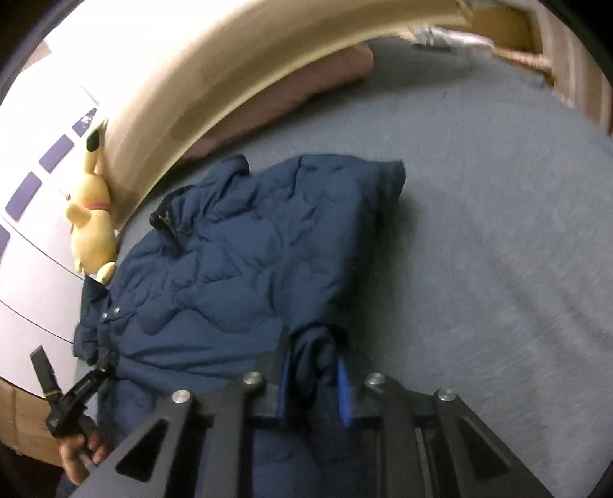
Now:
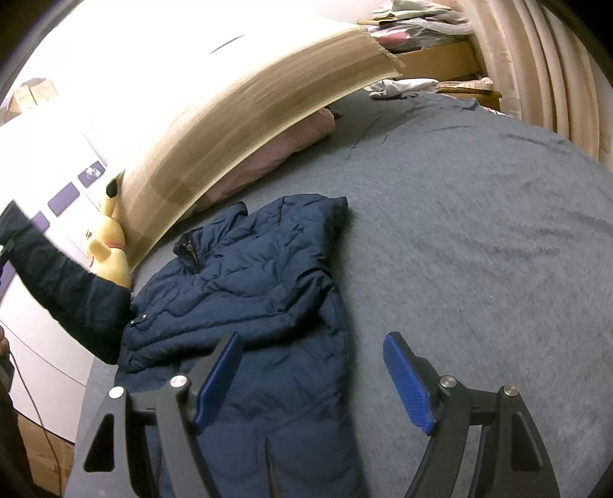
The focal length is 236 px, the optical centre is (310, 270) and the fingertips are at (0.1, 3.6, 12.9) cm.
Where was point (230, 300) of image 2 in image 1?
[204, 329]
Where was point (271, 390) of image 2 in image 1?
out of view
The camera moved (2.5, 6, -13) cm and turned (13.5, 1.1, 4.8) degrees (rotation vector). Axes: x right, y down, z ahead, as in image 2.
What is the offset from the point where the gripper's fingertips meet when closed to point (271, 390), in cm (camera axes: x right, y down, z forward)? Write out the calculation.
In image 1: out of view, so can't triangulate
Depth by eye ≈ 18.8 cm
Right of the camera ≈ -3.4 cm
Down from the camera ≈ 10.6 cm
Offset = (right, down, depth) - fingertips = (-3.4, 10.6, 18.8) - (0.1, 3.6, 12.9) = (-3.5, 7.0, 5.9) cm
If I closed now, would that point be between the fingertips? no
